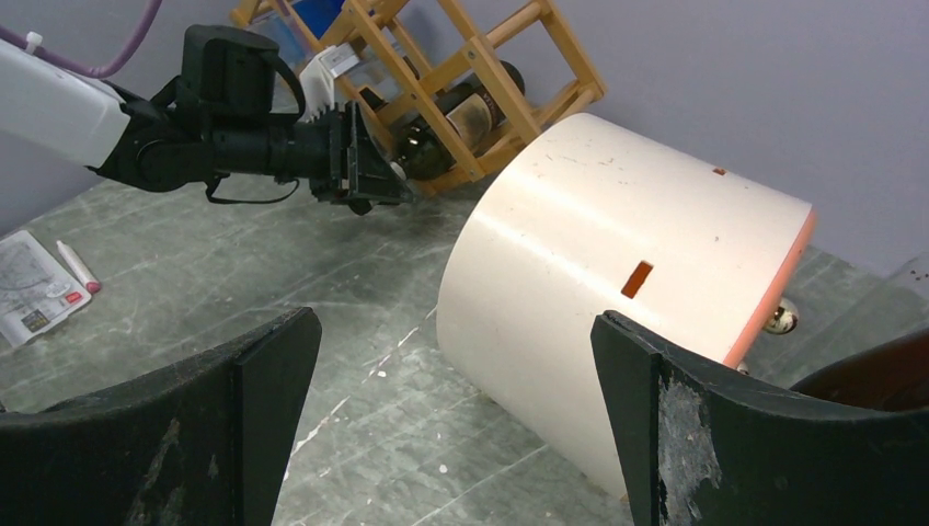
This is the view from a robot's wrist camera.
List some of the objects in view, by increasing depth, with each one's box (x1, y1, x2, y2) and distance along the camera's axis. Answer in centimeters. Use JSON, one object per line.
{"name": "brown glass object", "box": [791, 329, 929, 412], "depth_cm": 26.8}
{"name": "white cylinder", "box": [437, 114, 815, 498], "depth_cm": 27.8}
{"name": "wooden wine rack", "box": [231, 0, 607, 196], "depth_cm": 52.9}
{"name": "white marker", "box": [57, 240, 102, 295], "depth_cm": 56.6}
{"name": "wine bottle", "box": [397, 61, 525, 181], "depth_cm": 57.8}

